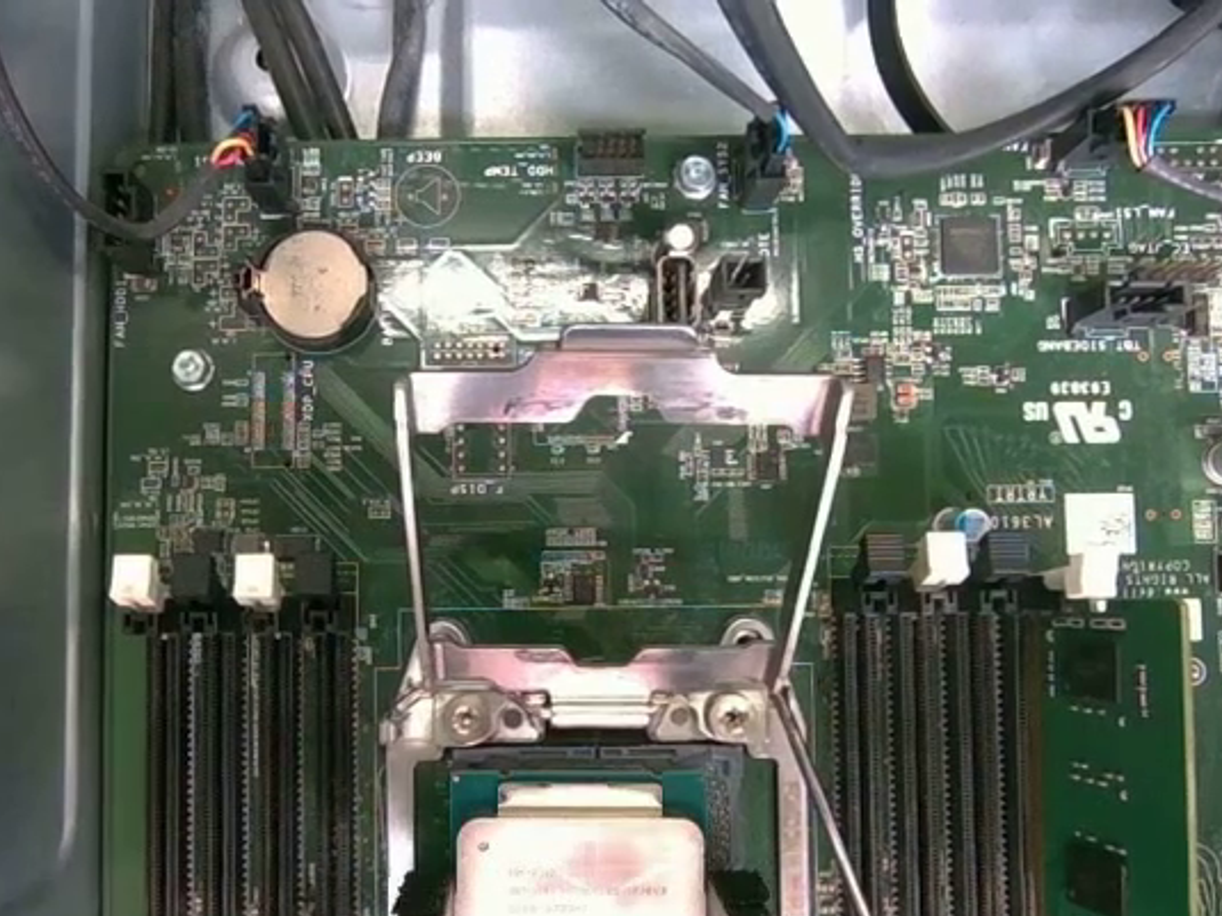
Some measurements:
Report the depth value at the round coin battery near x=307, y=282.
~6.4 in
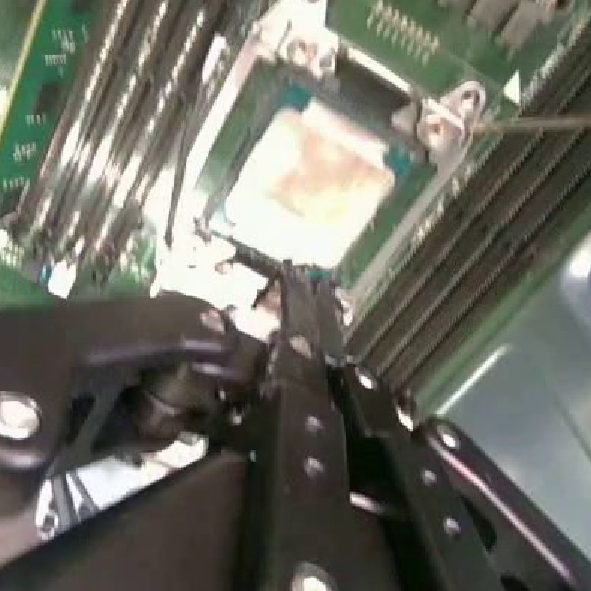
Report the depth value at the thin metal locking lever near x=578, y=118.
~7.0 in
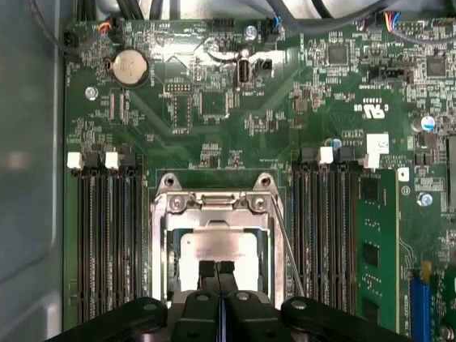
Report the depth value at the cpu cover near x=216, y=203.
~7.1 in
